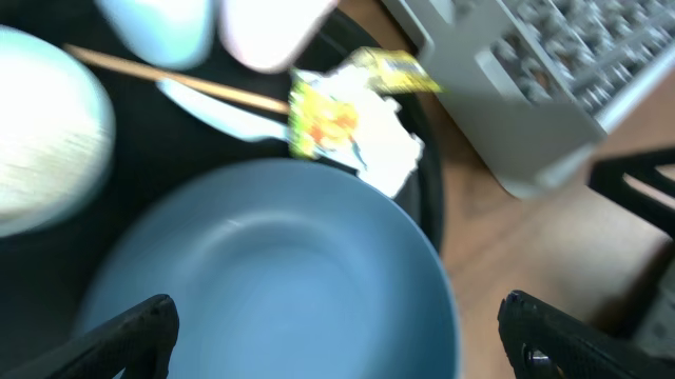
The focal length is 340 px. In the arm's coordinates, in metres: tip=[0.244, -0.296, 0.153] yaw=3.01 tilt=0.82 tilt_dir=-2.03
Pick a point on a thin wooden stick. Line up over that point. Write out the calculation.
Thin wooden stick: pixel (95, 58)
Spot straight below the gripper: (265, 302)
Offset right in the image: about -0.131 m
Offset up in the image: about 0.162 m
Image right, in the arm's axes = (cos(yaw), sin(yaw)) = (cos(3.01), sin(3.01)) = (-0.991, 0.131)
Image up, in the arm's axes = (-sin(yaw), cos(yaw)) = (-0.131, -0.991)
Move = offset right * image right + offset up * image up = -0.131 * (-0.991, 0.131) + 0.162 * (-0.131, -0.991) = (0.109, -0.178) m
Target = tip + move = (0.244, -0.296) + (0.109, -0.178) = (0.353, -0.474) m
Distance to move = sqrt(0.109^2 + (-0.178)^2) = 0.209 m
Lined up before the move (within 0.02 m)? 0.209 >= 0.02, so no
